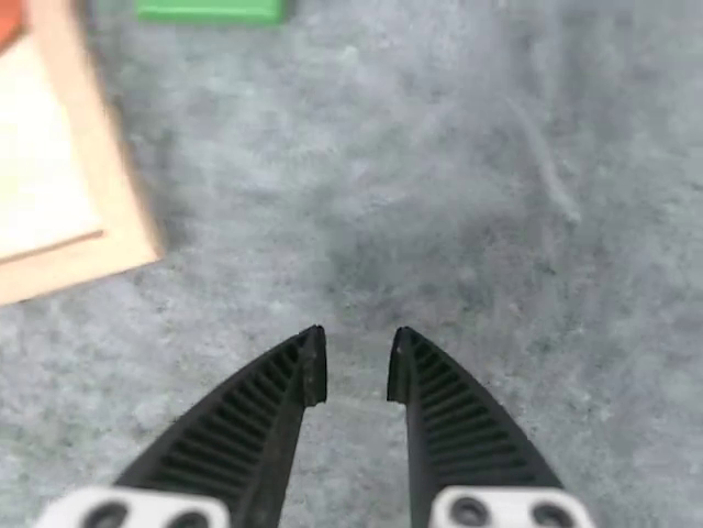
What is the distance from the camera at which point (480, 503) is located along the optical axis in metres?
0.074

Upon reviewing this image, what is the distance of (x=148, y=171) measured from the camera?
0.137m

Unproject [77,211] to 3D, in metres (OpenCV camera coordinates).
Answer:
(-0.073, -0.013, 0.135)

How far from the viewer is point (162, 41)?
5.24 inches

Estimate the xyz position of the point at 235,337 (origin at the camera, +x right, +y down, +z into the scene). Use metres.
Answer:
(-0.031, 0.022, 0.141)

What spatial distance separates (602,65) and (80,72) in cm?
13.7

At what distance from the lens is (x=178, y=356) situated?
0.465ft

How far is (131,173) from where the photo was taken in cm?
13.4

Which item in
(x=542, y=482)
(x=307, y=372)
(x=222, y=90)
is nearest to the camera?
(x=542, y=482)

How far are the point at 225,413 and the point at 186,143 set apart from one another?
0.076 metres

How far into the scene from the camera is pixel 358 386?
0.468 feet

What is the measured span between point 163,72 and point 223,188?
3.4 cm

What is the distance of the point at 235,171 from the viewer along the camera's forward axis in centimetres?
13.6

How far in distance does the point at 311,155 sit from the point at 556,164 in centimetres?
6.7

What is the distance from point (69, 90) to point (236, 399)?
0.092 metres

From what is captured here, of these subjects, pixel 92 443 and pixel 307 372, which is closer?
pixel 307 372

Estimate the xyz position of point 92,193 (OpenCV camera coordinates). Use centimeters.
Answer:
(-6.7, -1.8, 13.3)

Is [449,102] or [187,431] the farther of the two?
[449,102]

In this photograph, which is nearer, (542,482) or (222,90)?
(542,482)

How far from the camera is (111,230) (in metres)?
0.134

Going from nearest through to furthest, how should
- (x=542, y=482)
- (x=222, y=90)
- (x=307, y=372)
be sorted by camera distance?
1. (x=542, y=482)
2. (x=307, y=372)
3. (x=222, y=90)

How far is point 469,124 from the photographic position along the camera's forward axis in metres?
0.135

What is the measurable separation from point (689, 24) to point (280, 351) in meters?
0.138
